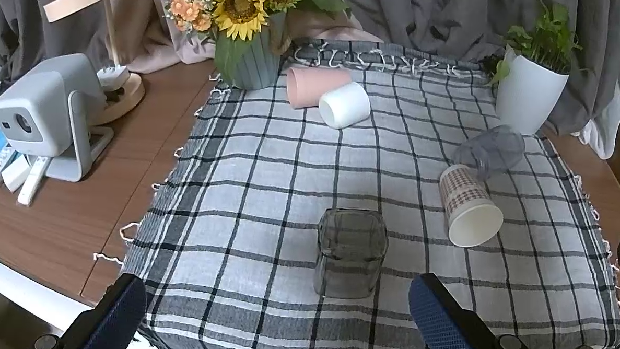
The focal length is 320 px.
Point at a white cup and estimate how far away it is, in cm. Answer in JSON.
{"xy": [344, 104], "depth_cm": 48.2}
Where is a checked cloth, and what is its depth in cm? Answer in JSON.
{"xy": [260, 165], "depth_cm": 46.9}
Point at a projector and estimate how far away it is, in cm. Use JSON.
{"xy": [46, 112], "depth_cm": 37.3}
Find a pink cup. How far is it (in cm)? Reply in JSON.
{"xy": [313, 83], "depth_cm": 51.7}
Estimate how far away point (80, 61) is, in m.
0.425
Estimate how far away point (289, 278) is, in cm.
34.6
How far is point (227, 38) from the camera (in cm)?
48.0
